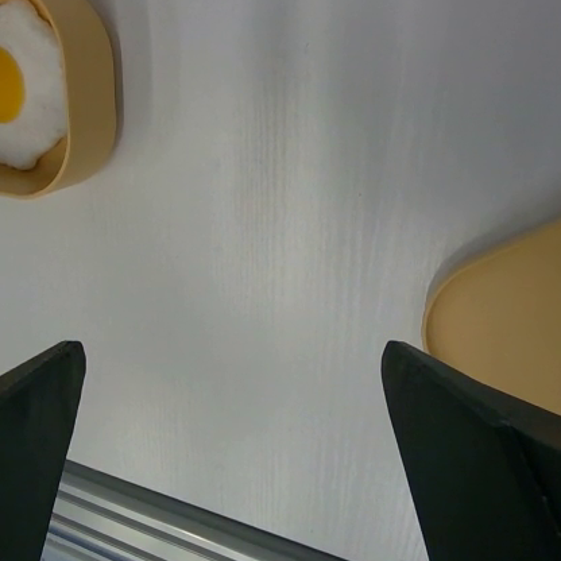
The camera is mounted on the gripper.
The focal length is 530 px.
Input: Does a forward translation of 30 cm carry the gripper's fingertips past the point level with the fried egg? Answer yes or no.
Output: Yes
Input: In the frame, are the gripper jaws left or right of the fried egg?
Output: right
